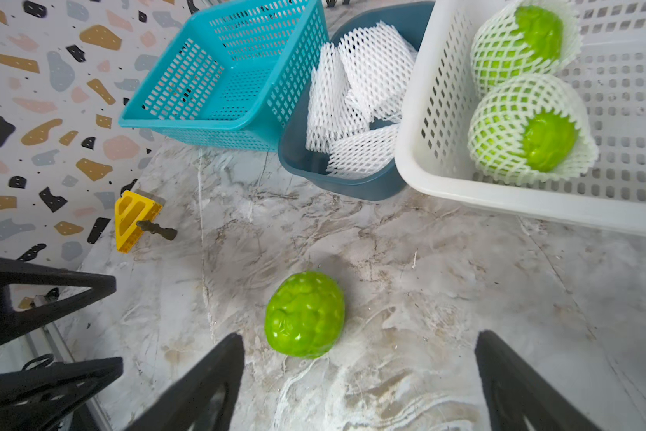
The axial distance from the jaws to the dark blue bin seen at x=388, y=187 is 7 inches.
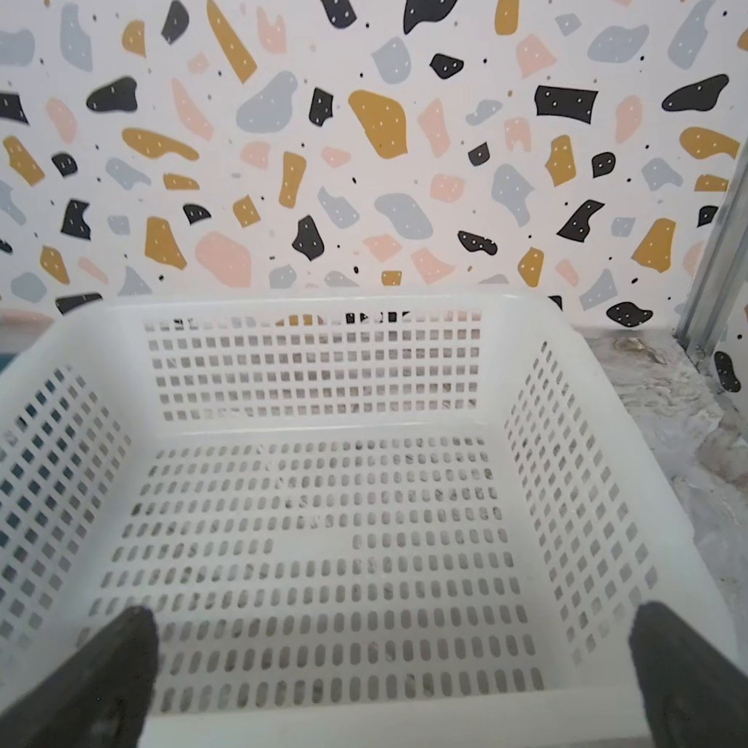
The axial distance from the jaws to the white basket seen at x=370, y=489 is 8 inches.
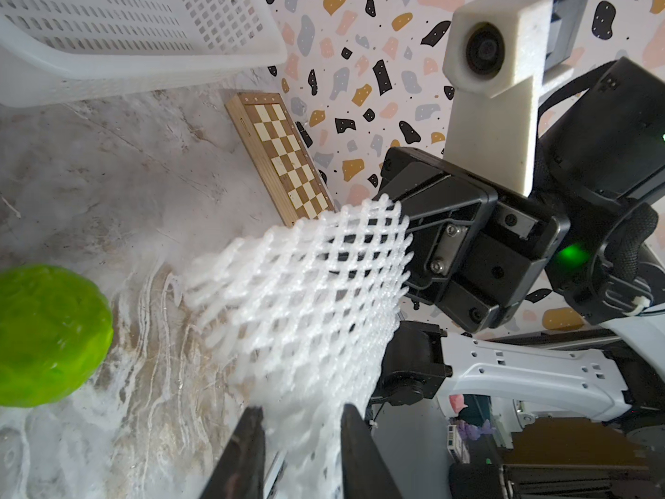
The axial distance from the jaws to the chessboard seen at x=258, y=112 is 17 inches.
